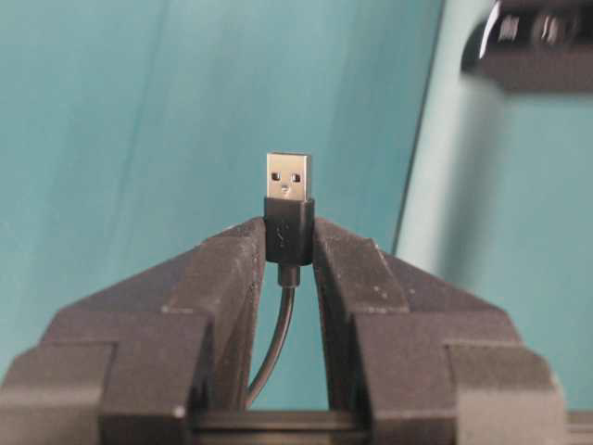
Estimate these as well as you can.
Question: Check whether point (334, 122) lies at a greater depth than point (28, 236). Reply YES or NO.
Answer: YES

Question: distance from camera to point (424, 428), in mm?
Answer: I'd estimate 66 mm.

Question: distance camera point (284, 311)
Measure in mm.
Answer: 180 mm, roughly.

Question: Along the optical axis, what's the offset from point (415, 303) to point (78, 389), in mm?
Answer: Roughly -22 mm.

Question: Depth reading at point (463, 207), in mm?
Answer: 544 mm from the camera.

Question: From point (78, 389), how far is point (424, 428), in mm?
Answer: That's roughly 39 mm.

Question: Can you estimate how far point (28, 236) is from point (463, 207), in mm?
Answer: I get 386 mm.

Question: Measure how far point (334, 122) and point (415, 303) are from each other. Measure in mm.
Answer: Roughly 332 mm.

